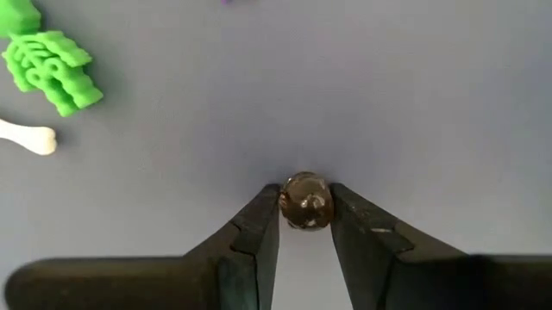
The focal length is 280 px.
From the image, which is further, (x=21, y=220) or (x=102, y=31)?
(x=21, y=220)

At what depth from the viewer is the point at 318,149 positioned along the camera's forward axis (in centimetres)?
9.8

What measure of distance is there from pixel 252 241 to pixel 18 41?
0.078m

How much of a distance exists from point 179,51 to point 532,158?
0.131 m

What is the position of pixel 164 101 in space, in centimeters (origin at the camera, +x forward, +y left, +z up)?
(8.9, 3.5, 1.7)

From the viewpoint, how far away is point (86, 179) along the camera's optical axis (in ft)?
0.325

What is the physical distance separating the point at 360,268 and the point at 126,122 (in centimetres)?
8.4

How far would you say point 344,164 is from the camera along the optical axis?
10.1cm

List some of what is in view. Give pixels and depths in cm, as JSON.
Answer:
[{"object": "white bone", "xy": [25, 137], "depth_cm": 8.8}]

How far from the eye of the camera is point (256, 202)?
87mm

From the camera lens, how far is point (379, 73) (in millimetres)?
88

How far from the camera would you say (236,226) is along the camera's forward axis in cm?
7.1

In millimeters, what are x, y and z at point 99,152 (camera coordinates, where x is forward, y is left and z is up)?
(95, 60, 1)

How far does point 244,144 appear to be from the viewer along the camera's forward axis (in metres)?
0.096

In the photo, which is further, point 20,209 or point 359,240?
point 20,209

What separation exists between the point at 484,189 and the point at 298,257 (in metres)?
0.079

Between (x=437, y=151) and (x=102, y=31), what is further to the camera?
(x=437, y=151)

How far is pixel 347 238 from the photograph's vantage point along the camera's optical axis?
84mm
